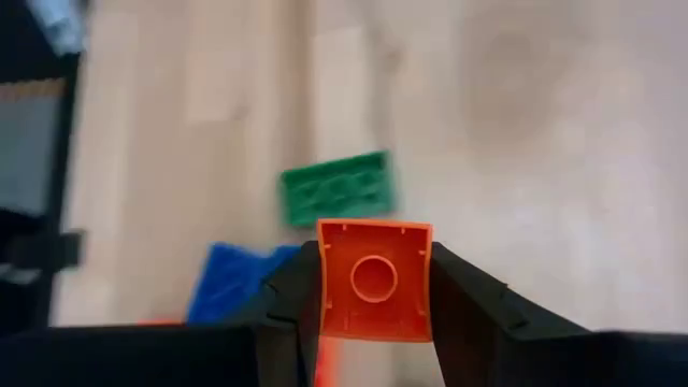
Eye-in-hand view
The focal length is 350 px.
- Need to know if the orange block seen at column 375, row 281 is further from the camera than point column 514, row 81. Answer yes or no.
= No.
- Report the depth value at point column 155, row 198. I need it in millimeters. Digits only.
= 237
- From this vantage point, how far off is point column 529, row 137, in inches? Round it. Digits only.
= 8
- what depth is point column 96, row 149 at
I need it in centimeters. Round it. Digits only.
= 25
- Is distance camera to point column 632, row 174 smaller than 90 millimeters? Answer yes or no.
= No.
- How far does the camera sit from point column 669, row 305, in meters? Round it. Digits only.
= 0.17
